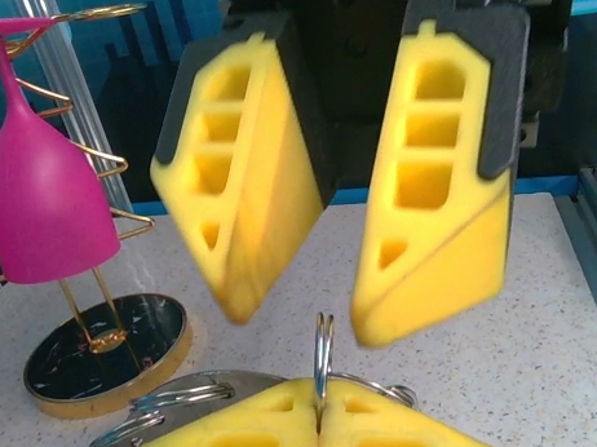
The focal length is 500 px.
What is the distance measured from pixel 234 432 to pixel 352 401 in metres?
0.020

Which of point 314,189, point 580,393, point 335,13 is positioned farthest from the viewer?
point 580,393

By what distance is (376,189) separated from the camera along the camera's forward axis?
0.312ft

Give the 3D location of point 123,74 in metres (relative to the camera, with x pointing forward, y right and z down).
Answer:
(0.768, -0.265, -0.226)

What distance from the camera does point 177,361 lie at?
0.463m

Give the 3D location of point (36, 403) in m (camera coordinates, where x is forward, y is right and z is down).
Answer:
(0.442, -0.229, 0.158)

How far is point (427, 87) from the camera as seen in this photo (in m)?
0.106

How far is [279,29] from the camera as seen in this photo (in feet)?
0.413

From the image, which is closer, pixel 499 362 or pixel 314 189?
pixel 314 189

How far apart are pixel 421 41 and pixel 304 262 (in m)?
0.484

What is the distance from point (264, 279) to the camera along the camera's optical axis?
0.389ft

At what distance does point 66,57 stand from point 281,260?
76.1 cm

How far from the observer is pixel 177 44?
723 mm

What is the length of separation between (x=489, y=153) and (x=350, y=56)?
0.204ft

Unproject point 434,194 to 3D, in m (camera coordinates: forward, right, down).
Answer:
(0.098, 0.027, -0.006)

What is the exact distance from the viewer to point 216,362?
1.512 feet

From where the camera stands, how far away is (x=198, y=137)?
11.7 centimetres

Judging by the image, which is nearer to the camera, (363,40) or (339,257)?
(363,40)

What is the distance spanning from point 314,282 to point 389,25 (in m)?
0.429

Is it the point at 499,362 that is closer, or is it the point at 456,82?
the point at 456,82

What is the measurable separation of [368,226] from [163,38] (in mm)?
715

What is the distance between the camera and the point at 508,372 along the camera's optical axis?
381mm

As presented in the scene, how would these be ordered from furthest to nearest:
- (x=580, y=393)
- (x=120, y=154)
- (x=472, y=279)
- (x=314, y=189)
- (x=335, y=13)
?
(x=120, y=154) → (x=580, y=393) → (x=314, y=189) → (x=335, y=13) → (x=472, y=279)
